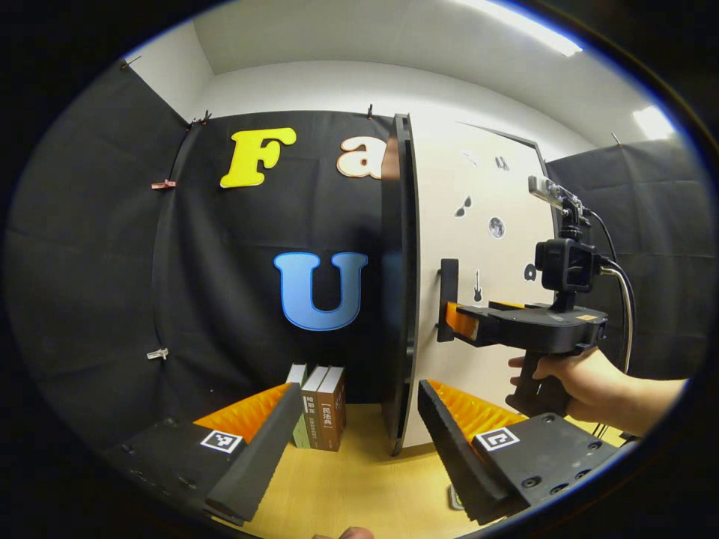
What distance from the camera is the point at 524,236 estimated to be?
39.6 cm

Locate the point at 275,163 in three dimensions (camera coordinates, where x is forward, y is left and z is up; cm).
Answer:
(77.4, 31.2, 45.0)

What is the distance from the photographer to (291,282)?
796 mm

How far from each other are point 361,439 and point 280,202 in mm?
931

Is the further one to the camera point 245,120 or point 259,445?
point 245,120

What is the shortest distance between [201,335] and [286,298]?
366mm

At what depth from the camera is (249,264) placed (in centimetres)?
76.8

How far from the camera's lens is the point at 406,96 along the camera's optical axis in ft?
2.859

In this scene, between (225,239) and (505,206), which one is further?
(225,239)

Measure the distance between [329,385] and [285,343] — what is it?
341mm

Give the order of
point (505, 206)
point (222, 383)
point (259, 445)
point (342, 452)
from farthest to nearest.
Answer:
point (222, 383) → point (342, 452) → point (505, 206) → point (259, 445)

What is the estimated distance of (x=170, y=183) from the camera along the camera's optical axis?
2.056 feet

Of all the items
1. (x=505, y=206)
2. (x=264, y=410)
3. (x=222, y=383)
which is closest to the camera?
(x=264, y=410)

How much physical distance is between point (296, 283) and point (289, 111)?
83.5 cm

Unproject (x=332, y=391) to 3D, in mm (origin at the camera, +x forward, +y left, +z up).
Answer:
(470, 59, -311)

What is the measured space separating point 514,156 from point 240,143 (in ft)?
3.065

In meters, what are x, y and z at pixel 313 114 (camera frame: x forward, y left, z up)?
(0.803, 0.193, 0.752)

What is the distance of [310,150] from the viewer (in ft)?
2.639

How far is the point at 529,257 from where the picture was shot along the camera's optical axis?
1.300ft

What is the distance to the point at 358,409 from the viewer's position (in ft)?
2.471

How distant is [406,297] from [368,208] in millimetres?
529

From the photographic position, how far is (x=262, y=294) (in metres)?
0.776

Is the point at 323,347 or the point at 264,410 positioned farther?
the point at 323,347
